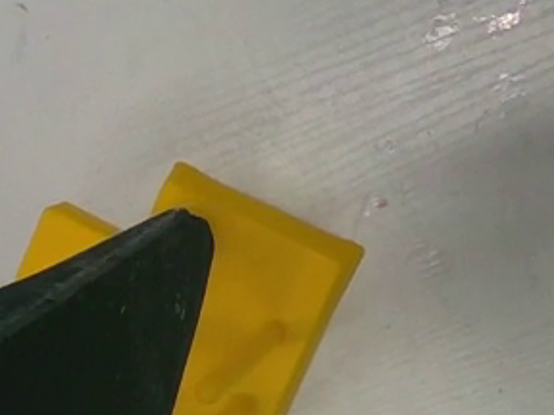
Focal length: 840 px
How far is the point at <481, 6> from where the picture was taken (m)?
0.294m.

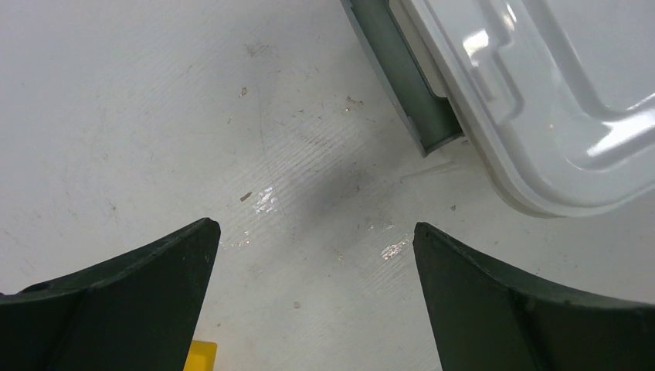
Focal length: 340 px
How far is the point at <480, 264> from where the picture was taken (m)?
0.093m.

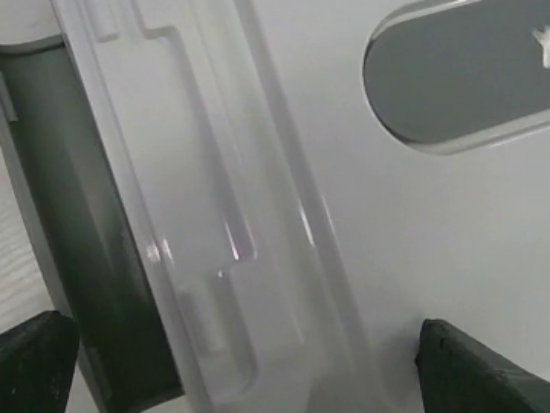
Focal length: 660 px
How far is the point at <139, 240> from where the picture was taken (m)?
0.149m.

